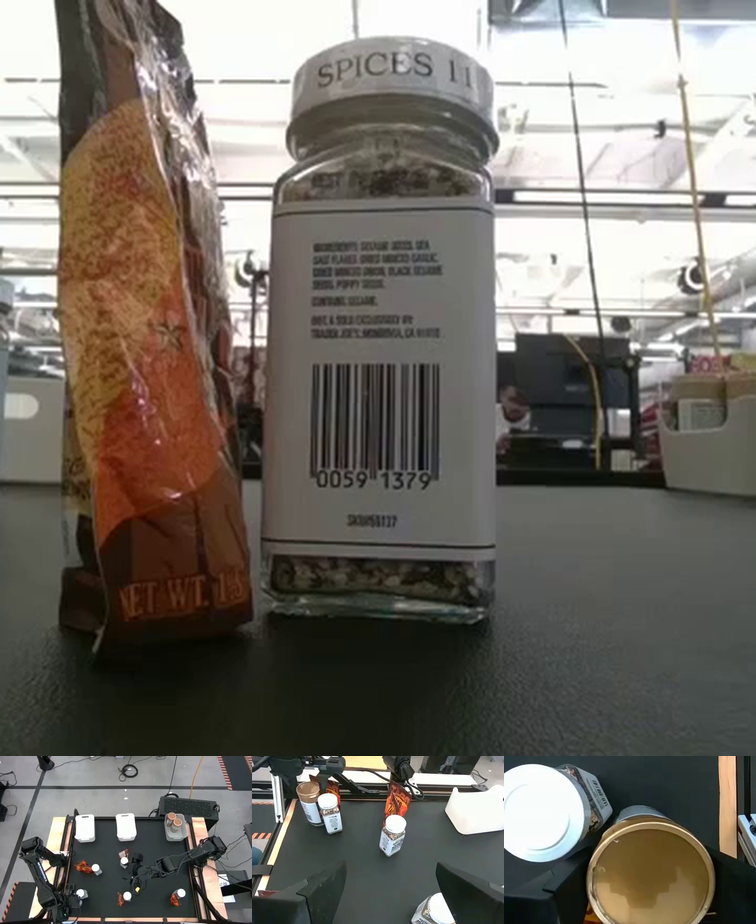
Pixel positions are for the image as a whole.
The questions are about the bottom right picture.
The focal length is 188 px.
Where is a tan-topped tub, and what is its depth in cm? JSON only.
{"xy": [651, 870], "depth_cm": 8.2}
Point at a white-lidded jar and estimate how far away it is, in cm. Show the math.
Position in the image: (535, 811)
Opposite edges: (524, 764), (567, 851)
Apparent size = sqrt((567 - 524)^2 + (851 - 764)^2) = 97 px
Real size: about 4.1 cm
Depth = focal length * real size / apparent size = 188 * 4.1 / 97 = 7.9 cm
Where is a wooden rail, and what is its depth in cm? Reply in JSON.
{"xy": [727, 780], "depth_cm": 18.4}
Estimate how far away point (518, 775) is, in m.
0.079
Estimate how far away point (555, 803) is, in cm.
8.0
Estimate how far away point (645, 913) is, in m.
0.084
